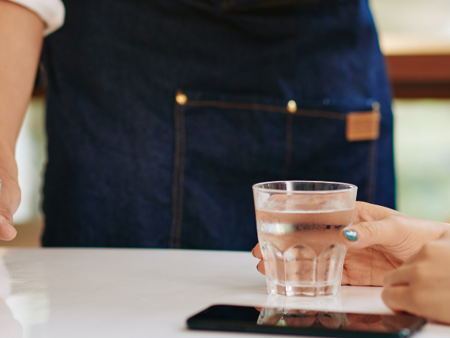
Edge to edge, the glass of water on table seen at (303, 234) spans 6.8 cm.
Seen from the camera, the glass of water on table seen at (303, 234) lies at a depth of 101.7 cm.
